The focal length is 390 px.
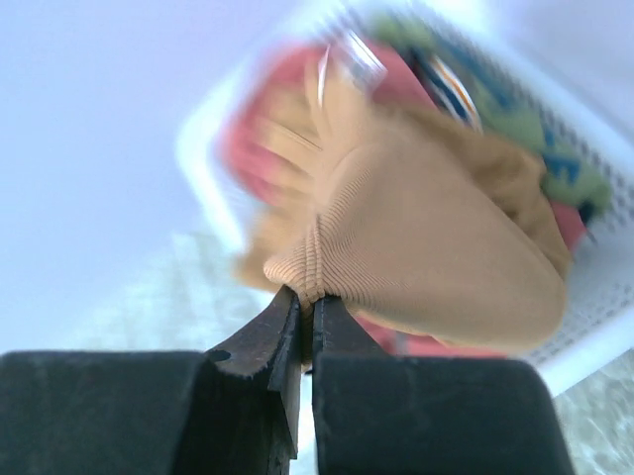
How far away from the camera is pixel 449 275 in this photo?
0.164m

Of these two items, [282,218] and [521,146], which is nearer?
[521,146]

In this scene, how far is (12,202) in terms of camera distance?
0.327m

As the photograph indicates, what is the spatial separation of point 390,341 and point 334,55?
0.834ft

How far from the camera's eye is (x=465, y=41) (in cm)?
31.1

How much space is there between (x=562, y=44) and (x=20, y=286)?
1.738ft

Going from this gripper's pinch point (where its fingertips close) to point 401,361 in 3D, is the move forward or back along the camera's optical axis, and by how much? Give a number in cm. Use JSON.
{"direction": "back", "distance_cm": 11.6}

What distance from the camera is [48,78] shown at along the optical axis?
272 mm

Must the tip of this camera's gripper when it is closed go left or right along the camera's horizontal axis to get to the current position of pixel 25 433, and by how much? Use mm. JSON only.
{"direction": "left", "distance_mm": 18}

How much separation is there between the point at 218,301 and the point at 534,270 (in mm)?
364

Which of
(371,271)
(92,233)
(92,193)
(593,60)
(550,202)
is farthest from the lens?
(92,233)

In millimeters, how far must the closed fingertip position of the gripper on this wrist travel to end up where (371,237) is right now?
30

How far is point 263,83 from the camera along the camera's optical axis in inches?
14.61

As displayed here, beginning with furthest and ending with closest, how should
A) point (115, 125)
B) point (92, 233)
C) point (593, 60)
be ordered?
point (92, 233)
point (115, 125)
point (593, 60)

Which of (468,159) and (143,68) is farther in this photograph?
(143,68)

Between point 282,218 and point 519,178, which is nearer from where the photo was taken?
point 519,178

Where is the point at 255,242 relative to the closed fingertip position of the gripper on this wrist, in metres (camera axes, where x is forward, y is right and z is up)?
(0.188, -0.055, 0.012)

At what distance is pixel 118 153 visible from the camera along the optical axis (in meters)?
0.352

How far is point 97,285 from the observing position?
1.557 ft

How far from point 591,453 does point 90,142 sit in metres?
0.488

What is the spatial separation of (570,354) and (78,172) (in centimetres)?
40.9

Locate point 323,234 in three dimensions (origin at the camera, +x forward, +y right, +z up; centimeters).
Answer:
(13.8, -0.1, 0.1)

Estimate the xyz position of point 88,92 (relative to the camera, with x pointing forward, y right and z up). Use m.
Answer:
(0.295, -0.181, 0.110)

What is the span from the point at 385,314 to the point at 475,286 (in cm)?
5.5

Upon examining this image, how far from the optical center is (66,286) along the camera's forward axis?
443mm

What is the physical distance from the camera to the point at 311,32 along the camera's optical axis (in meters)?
0.366

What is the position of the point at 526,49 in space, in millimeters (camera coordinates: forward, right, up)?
(284, 148, 137)
